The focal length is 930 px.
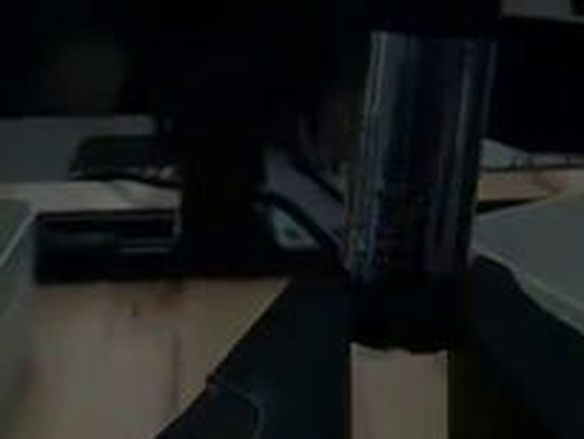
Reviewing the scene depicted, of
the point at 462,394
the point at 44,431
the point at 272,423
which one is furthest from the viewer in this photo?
the point at 44,431

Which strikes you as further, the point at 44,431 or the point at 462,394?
the point at 44,431

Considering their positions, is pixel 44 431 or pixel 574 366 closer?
pixel 574 366

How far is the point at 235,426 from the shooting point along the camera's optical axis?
6.8 centimetres

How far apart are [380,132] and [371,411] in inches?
14.76

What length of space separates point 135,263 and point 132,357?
3.79 inches

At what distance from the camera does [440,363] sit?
49.8 centimetres

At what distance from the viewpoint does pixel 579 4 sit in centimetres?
18.4

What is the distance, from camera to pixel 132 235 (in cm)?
61.5

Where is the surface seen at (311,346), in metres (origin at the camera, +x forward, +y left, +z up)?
(0.082, -0.002, -0.011)

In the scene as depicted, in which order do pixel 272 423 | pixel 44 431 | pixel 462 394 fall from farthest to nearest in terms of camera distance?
1. pixel 44 431
2. pixel 462 394
3. pixel 272 423

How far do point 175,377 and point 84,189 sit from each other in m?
0.28

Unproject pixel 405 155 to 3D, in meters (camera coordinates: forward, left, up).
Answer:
(0.097, -0.012, 0.007)

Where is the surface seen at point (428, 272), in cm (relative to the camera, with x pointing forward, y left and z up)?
(9.9, -1.5, -0.5)

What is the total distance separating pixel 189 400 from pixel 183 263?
13.9 cm

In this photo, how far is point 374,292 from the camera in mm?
100

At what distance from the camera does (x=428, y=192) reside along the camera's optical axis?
9.7cm

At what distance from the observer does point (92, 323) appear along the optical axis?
53.9 centimetres

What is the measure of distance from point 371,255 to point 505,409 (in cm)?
2.7

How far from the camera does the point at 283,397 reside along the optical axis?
0.07 metres

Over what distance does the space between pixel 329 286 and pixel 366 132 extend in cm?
1.7

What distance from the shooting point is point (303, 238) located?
1.969 feet

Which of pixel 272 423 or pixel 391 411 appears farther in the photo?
pixel 391 411
